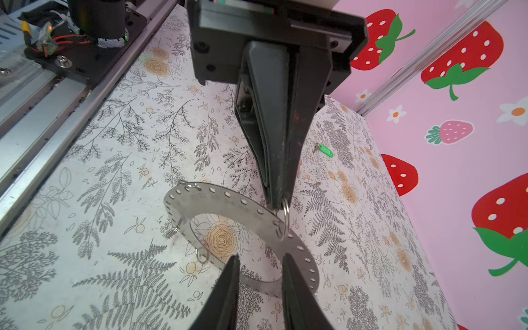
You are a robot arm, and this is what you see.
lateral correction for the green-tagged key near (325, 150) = right
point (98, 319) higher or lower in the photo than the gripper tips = lower
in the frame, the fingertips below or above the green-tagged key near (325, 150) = below
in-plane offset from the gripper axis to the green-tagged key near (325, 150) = 165 mm right, 98 mm down
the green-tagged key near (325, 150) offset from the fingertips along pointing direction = 359 mm
